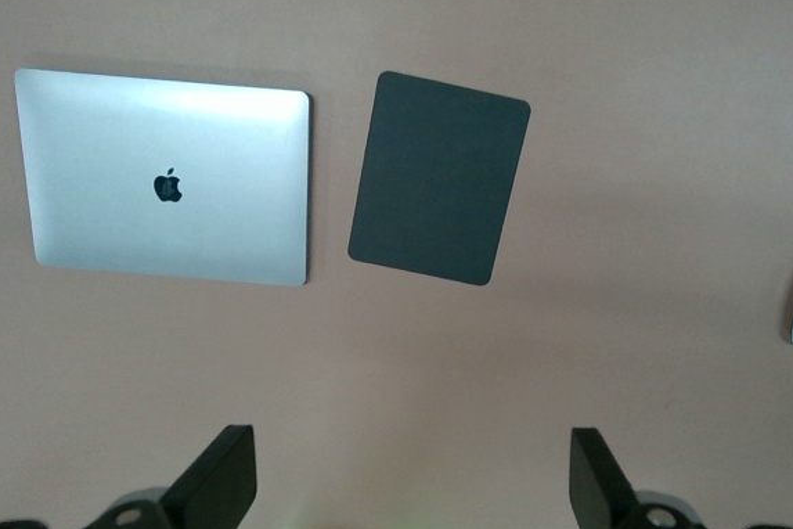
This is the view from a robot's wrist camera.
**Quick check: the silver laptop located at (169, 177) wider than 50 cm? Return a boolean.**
False

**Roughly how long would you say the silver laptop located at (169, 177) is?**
Roughly 30.5 cm

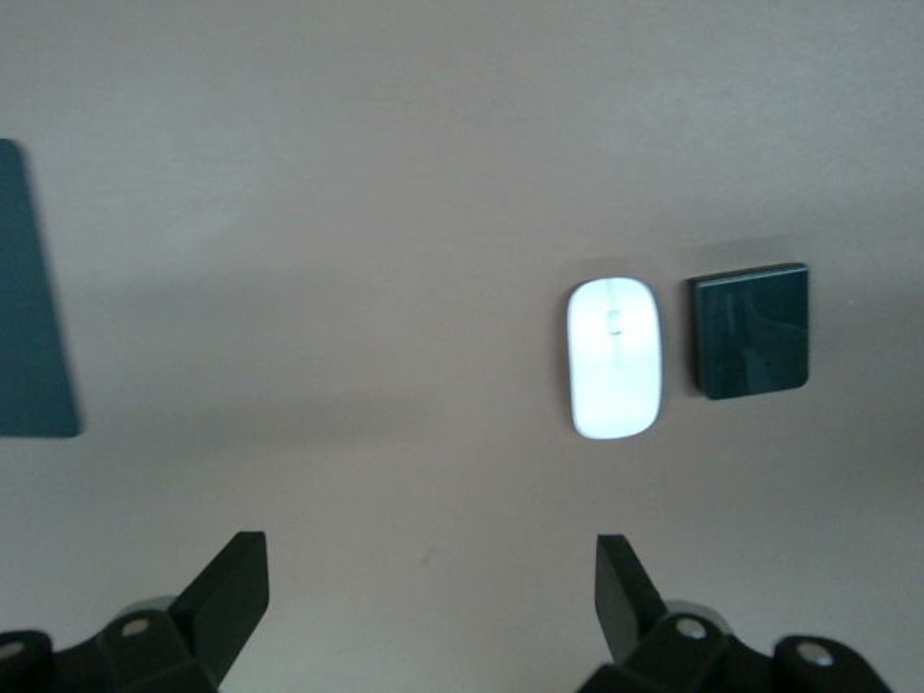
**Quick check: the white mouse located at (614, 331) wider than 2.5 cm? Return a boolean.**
True

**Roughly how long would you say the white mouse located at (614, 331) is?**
Roughly 10.8 cm

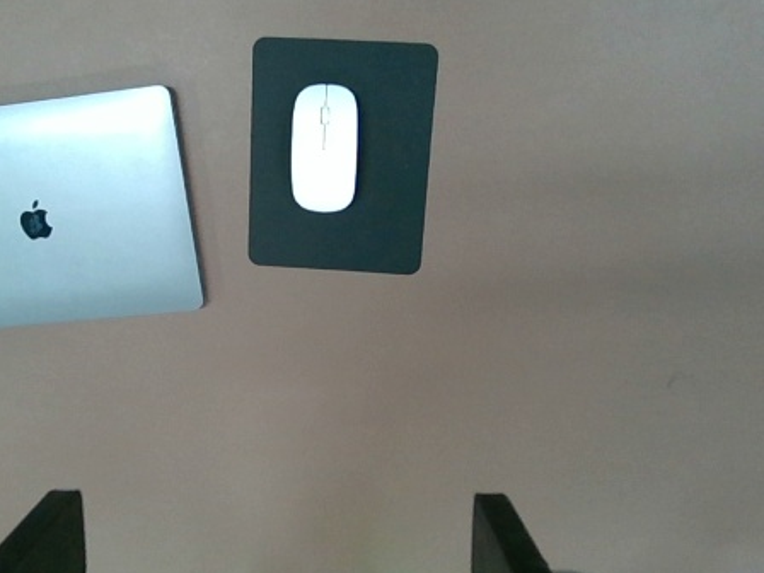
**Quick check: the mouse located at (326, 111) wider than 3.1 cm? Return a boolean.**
True

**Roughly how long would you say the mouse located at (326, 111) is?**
Roughly 11.3 cm

